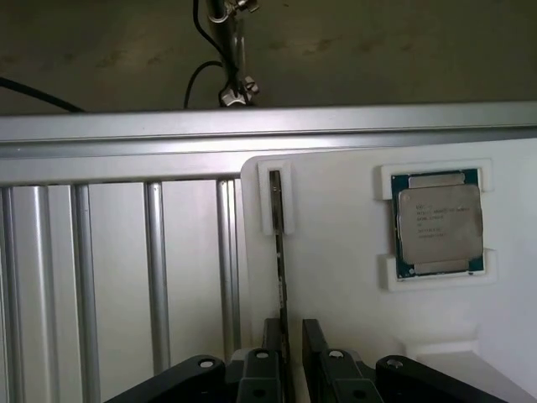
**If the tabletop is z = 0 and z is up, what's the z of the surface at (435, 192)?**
Its height is 0.023 m.

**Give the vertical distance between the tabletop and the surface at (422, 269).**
Its height is 0.021 m.

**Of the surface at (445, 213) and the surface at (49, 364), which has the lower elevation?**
It's the surface at (49, 364).

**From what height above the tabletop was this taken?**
It's 0.181 m up.

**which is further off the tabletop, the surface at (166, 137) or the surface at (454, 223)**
The surface at (454, 223) is higher.

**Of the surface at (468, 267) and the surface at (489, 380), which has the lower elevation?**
It's the surface at (468, 267).

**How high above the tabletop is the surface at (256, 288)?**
It's 0.016 m up.

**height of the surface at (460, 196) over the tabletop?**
Its height is 0.024 m.

